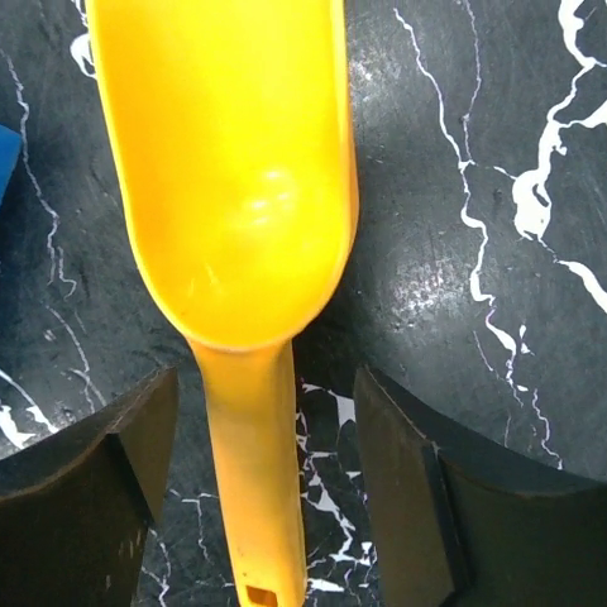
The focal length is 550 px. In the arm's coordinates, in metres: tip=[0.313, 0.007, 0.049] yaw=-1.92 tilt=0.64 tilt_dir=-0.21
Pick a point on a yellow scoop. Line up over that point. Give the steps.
Yellow scoop: at (221, 70)
Going straight down, the gripper lands at: (265, 379)
Offset right in the picture ≈ -0.007 m
Offset up in the picture ≈ 0.076 m
Picture right, in the arm's axes = (cos(yaw), sin(yaw)) = (cos(-1.92), sin(-1.92)) = (-0.342, -0.940)
Picture up, in the arm's axes = (-sin(yaw), cos(yaw)) = (0.940, -0.342)
Move = offset right × picture right + offset up × picture up = -0.007 × (-0.342, -0.940) + 0.076 × (0.940, -0.342) = (0.074, -0.019) m
Target = tip + move = (0.313, 0.007) + (0.074, -0.019) = (0.387, -0.012) m
Distance to move = √(0.074² + (-0.019)²) = 0.076 m
Lined up before the move (within 0.02 m)? 0.076 ≥ 0.02, so no
